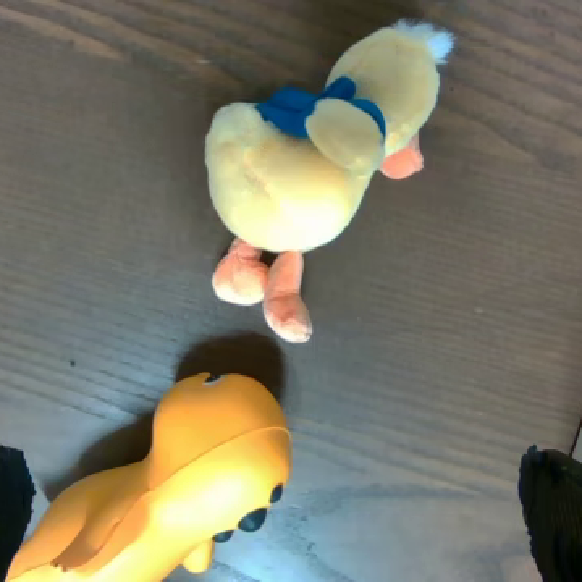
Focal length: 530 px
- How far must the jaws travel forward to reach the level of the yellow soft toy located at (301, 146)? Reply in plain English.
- Along the tool axis, the yellow soft toy located at (301, 146) sits beyond the tool tip by 0.139 m.
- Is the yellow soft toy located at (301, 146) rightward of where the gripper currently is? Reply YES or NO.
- YES
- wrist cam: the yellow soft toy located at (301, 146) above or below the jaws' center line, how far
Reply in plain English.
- In the gripper frame, the vertical correction needed to align with the yellow soft toy located at (301, 146) is 0.033 m up.
